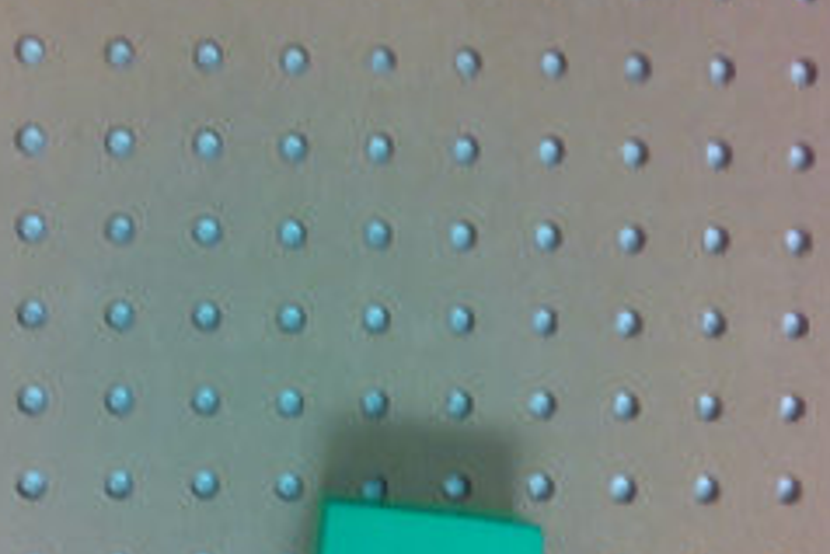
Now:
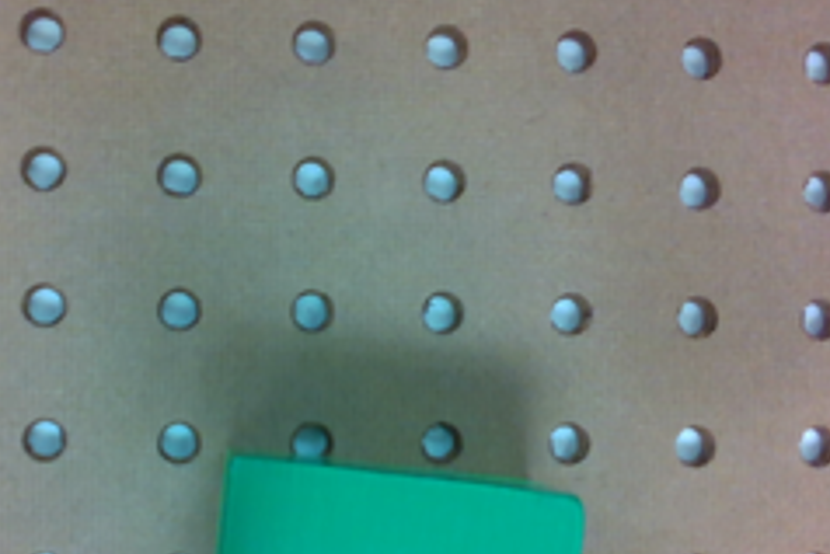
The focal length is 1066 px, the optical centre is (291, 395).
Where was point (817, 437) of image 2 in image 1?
[707, 483]
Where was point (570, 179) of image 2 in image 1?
[543, 316]
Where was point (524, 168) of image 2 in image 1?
[513, 311]
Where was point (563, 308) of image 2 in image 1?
[538, 400]
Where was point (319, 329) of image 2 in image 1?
[379, 414]
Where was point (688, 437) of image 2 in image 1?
[620, 483]
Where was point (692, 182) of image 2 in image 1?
[625, 317]
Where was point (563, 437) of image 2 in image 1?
[537, 483]
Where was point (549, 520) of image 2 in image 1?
[520, 544]
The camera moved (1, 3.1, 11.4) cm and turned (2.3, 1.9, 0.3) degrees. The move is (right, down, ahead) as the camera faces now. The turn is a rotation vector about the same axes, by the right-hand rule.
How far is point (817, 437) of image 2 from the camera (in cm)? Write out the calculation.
Same point in image 1: (707, 483)
Lens distortion: small
Corrected for the turn = (707, 483) rotated by (-2.3, -1.9, -0.3) degrees = (669, 523)
Shift in x = 669 - 817 = -148 px
Pixels from centre = 669 - 291 = 378 px
Depth = (focal length * move right - pixels from centre * move ahead) / shift = (1066 * 1 - 378 * 11.4) / (-148) = (1066 - 4309.2) / (-148) = -3243.2 / (-148) = 21.9 cm
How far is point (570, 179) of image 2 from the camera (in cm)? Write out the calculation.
Same point in image 1: (543, 316)
Lens distortion: small
Corrected for the turn = (543, 316) rotated by (-2.3, -1.9, -0.3) degrees = (505, 358)
Shift in y = 358 - 179 = 179 px
Pixels from centre = 358 - 395 = -37 px
Depth = (focal length * move down - pixels from centre * move ahead) / shift = (1066 * 3.1 - (-37) * 11.4) / 179 = (3304.6 - (-421.8)) / 179 = 3726.4 / 179 = 20.8 cm
